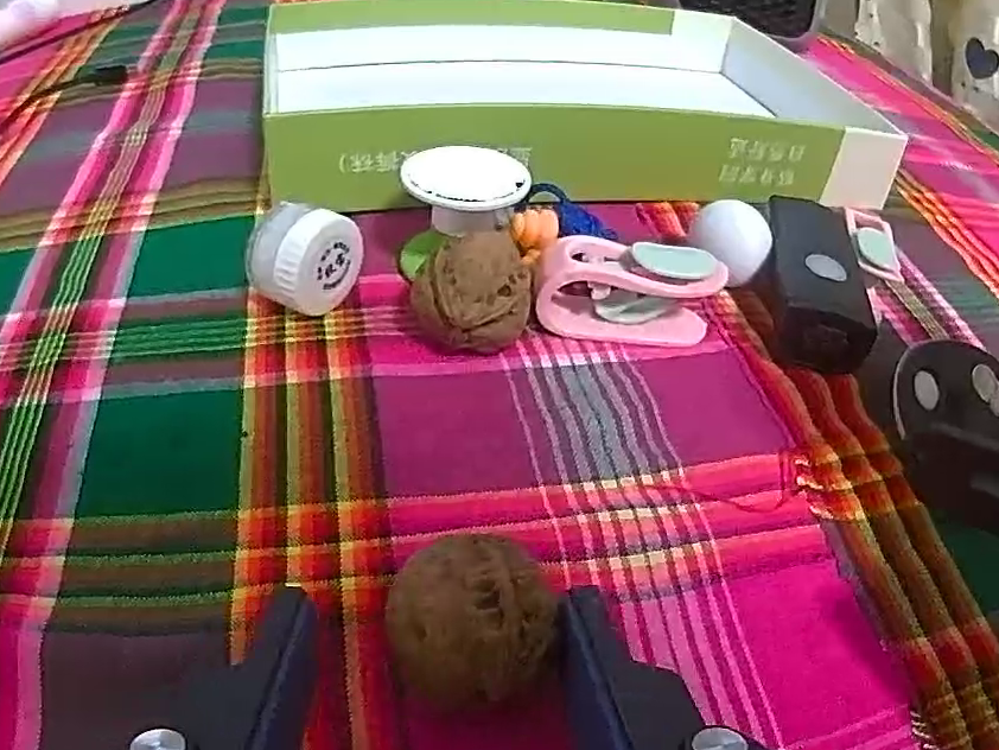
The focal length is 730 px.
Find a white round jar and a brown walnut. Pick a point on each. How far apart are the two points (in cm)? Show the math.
White round jar: at (305, 255), depth ≈ 17.1 cm
Brown walnut: at (472, 623), depth ≈ 10.7 cm
Gap across the image ≈ 8.0 cm
Depth gap = 17.1 − 10.7 = 6.4 cm
Total distance = √(gap across the image² + depth gap²) = √(8.0² + 6.4²) = 10.2 cm
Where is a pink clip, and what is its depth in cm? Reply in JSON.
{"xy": [624, 293], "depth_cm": 18.4}
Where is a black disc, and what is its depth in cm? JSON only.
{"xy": [954, 391], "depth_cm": 15.1}
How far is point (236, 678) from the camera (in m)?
0.090
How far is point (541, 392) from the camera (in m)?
0.171
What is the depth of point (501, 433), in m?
0.161
